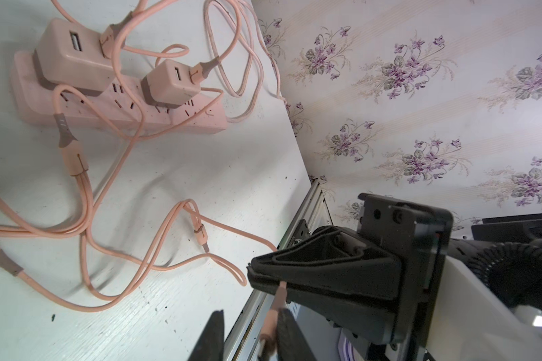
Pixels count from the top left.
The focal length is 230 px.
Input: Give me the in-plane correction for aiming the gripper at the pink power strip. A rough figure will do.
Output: 0.13 m to the left and 0.06 m up in the gripper's own frame.
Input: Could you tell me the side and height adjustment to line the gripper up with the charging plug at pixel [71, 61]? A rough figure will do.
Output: The offset is 0.12 m to the left and 0.09 m up.
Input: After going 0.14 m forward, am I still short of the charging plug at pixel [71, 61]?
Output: No
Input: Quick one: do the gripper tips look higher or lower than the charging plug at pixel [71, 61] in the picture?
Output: In the picture, the gripper tips appear lower than the charging plug at pixel [71, 61].
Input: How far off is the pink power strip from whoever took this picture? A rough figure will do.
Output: Depth: 0.21 m.
